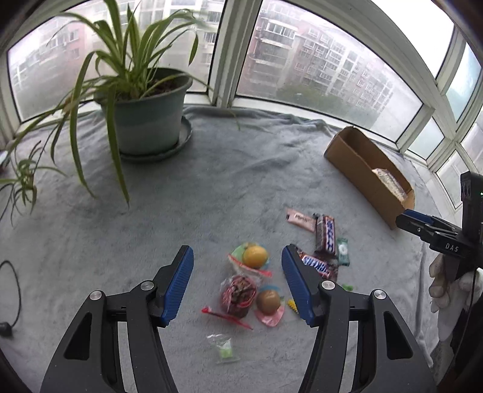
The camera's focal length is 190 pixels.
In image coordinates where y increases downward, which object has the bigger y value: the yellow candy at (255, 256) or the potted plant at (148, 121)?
the yellow candy
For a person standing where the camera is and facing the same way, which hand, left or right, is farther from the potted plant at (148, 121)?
right
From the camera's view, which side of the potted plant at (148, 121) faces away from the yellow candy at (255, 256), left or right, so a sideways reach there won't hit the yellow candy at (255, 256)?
left
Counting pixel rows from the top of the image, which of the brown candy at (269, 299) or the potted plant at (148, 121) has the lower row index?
the potted plant
